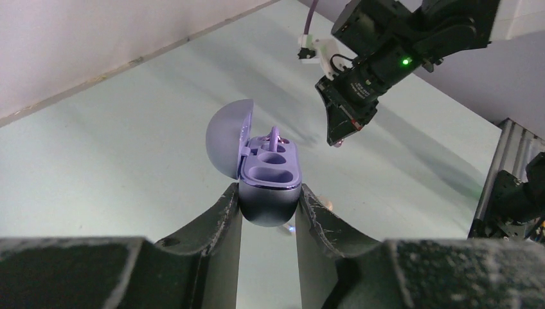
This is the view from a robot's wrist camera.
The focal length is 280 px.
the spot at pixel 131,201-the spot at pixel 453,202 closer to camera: the spot at pixel 131,201
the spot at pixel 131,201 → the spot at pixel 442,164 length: 60.7cm
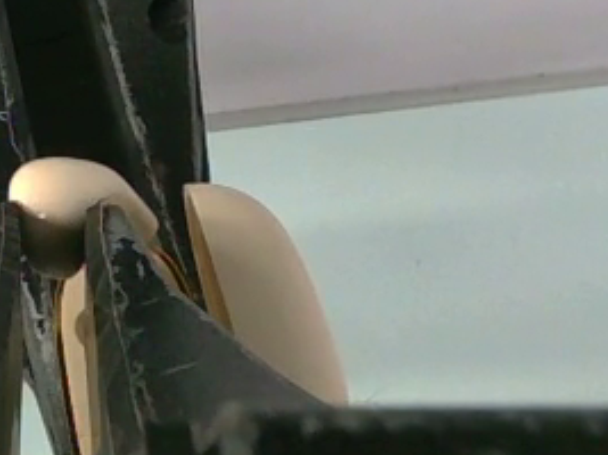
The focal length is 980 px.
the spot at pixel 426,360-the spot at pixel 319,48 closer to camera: the spot at pixel 426,360
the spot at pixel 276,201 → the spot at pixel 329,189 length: 3.7cm
